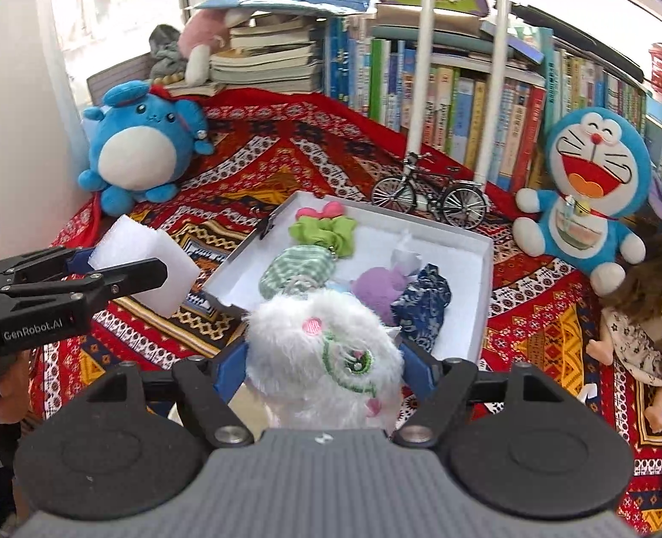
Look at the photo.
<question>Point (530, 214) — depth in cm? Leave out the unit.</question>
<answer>42.3</answer>
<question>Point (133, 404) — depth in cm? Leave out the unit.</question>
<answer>6.1</answer>
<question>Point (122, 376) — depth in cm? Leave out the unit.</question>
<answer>7.3</answer>
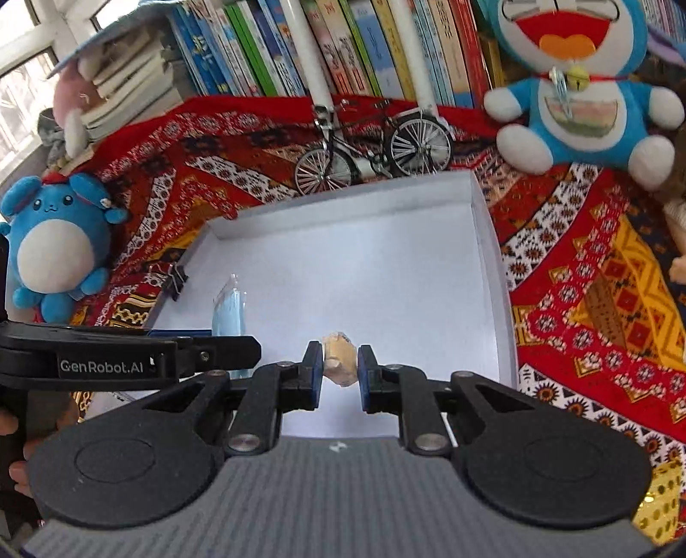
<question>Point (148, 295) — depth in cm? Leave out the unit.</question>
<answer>34.8</answer>
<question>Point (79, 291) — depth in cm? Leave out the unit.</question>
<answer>41.6</answer>
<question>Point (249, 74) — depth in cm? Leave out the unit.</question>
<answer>33.0</answer>
